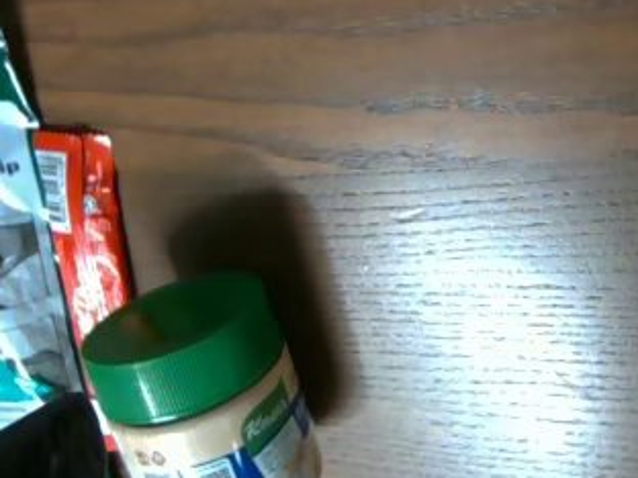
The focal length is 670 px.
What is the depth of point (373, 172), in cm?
23.3
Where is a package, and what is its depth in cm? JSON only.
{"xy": [72, 150], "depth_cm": 25.4}
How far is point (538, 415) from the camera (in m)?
0.252
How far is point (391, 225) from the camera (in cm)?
23.8
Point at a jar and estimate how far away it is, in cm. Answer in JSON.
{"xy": [187, 354], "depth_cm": 21.1}
